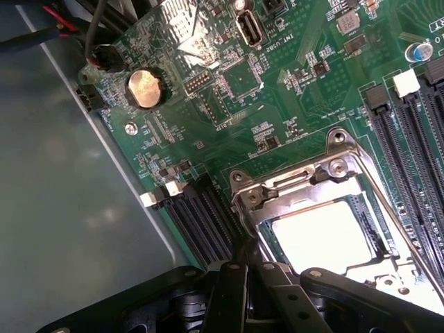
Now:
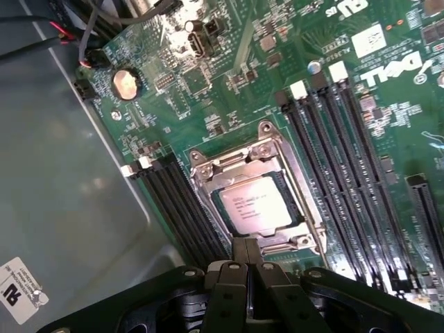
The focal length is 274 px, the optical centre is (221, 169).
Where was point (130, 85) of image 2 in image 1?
[151, 89]
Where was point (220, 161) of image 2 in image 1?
[275, 183]
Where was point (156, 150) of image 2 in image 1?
[184, 171]
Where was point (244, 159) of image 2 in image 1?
[309, 180]
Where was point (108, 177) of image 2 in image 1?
[121, 206]
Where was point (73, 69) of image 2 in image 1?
[74, 72]
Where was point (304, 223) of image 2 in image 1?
[389, 260]
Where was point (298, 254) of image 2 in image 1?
hidden
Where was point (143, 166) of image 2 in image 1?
[171, 194]
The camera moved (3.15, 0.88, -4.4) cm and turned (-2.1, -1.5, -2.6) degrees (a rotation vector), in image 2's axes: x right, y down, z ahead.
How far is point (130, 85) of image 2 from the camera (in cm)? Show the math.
Match in image 1: (151, 89)
Lens distortion: small
With the camera's turn undone = (151, 89) rotated by (2.1, 1.5, 2.6) degrees = (162, 76)
Parallax in x = 162 - 130 = 32 px
Pixels from centre = 162 - 221 = -59 px
Depth = (focal length · move right - pixels from centre · move ahead) / parallax = (274 · 3.15 - (-59) · (-4.4)) / 32 = (863.1 - 259.6) / 32 = 603.5 / 32 = 18.9 cm
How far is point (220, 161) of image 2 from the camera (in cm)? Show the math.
Match in image 1: (275, 183)
Lens distortion: small
With the camera's turn undone = (275, 183) rotated by (2.1, 1.5, 2.6) degrees = (282, 176)
Parallax in x = 282 - 220 = 62 px
Pixels from centre = 282 - 221 = 61 px
Depth = (focal length · move right - pixels from centre · move ahead) / parallax = (274 · 3.15 - 61 · (-4.4)) / 62 = (863.1 - (-268.4)) / 62 = 1131.5 / 62 = 18.2 cm
